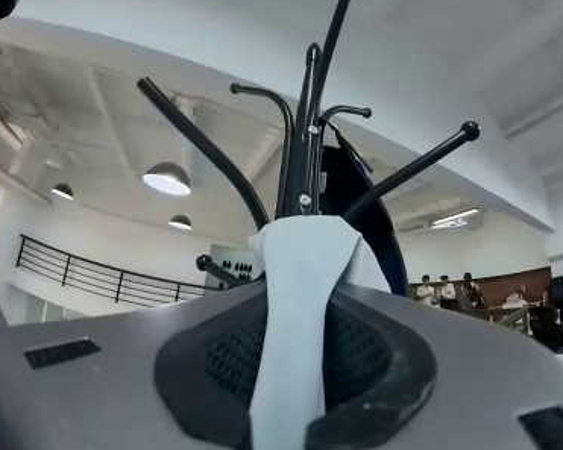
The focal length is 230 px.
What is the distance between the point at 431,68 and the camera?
174.8cm

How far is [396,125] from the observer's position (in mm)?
1222

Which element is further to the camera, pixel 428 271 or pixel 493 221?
pixel 428 271

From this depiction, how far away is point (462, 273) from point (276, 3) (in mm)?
6428

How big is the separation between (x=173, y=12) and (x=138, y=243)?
19.010ft

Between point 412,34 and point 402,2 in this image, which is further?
point 412,34

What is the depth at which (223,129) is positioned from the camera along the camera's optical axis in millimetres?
3767

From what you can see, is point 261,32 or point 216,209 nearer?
point 261,32

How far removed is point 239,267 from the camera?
7.61 m

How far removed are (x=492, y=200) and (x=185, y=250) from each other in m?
6.23

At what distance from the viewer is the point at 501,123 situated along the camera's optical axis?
7.870 feet

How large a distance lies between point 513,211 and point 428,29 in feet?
7.93

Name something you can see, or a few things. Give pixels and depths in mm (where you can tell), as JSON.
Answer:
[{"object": "cloth", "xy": [295, 291]}, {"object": "dark garment", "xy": [355, 200]}, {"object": "ball-tipped prong", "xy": [472, 131], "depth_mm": 174}, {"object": "rack", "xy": [305, 125], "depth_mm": 254}]

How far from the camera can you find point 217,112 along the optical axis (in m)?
3.35

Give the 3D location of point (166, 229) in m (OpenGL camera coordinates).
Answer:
(-2.957, -0.207, -5.762)

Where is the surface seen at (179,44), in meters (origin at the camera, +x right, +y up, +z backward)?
(-0.472, 0.753, -0.763)

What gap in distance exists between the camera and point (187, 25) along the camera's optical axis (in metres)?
0.79

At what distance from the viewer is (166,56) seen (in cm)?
74.7
